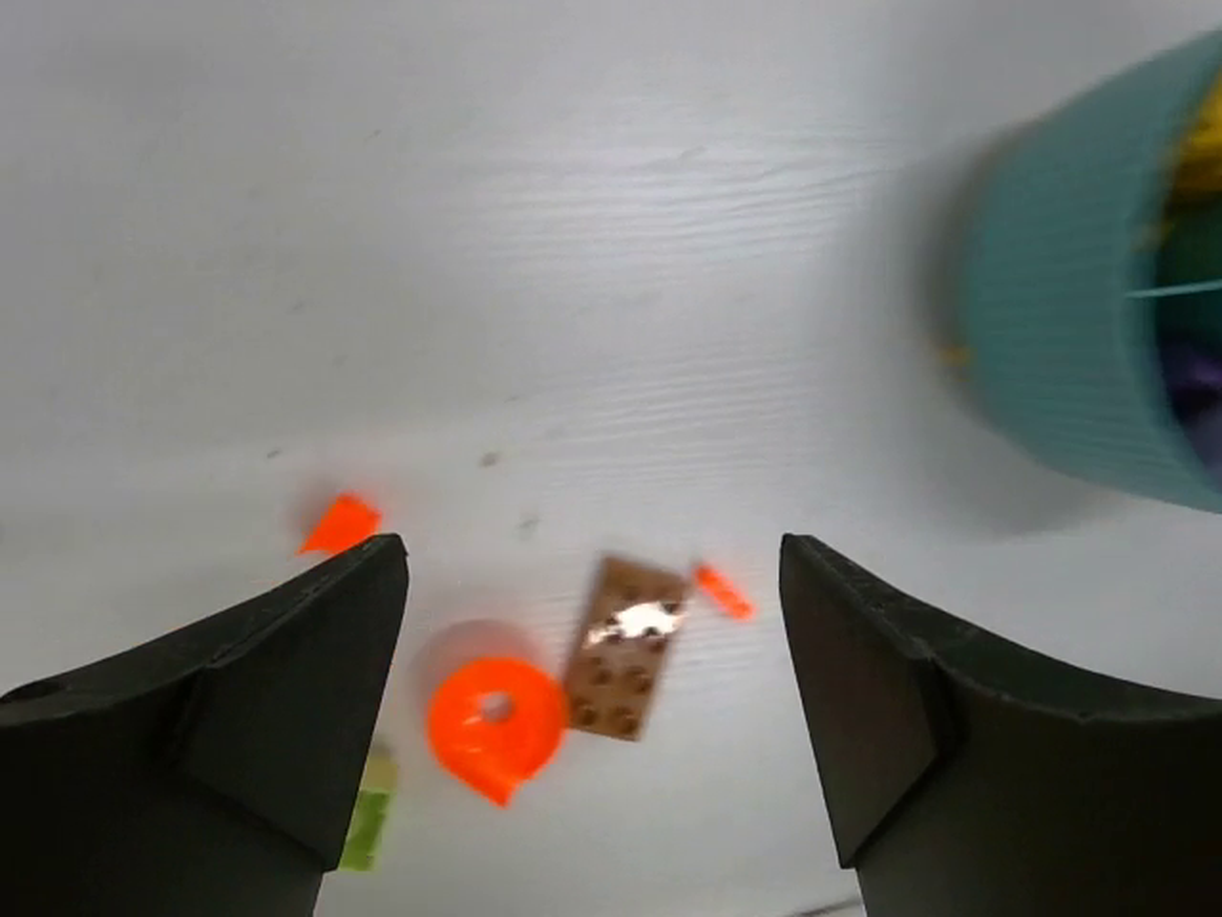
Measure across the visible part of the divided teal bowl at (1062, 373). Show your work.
True span ~ 12.2 cm
Edge pixels: (1090, 92), (1090, 478)
Span in pixels = 478 - 92 = 386 px
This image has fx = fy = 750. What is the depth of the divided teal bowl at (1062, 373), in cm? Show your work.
Depth = focal length * true span / span in pixels = 750 * 12.2 / 386 = 23.7 cm
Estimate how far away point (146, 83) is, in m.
0.222
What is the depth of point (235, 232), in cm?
23.3
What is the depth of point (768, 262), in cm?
27.0
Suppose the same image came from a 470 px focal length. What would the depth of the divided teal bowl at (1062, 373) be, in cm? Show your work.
Depth = focal length * true span / span in pixels = 470 * 12.2 / 386 = 14.9 cm
